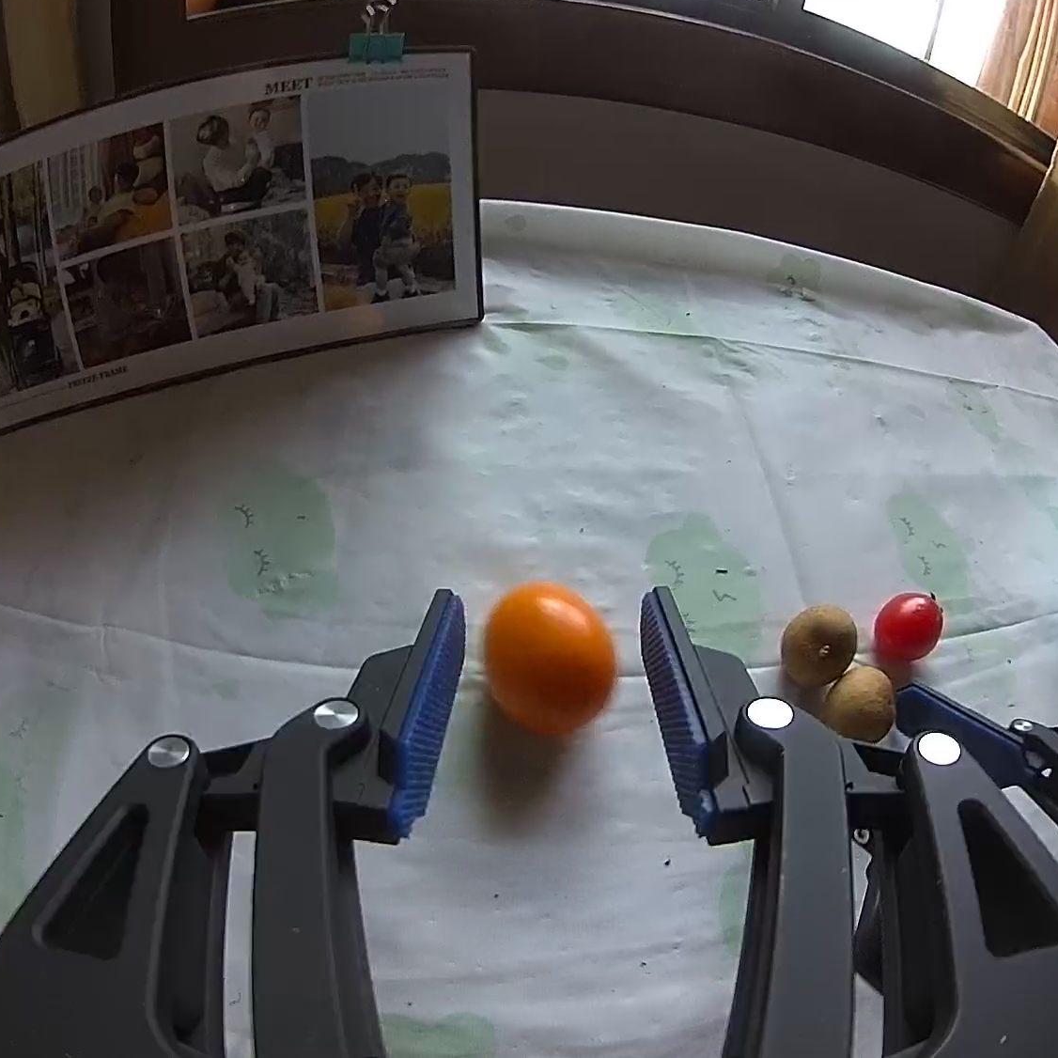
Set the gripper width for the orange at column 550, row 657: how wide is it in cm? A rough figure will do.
3cm.

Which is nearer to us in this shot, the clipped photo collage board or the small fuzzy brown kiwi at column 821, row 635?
The small fuzzy brown kiwi.

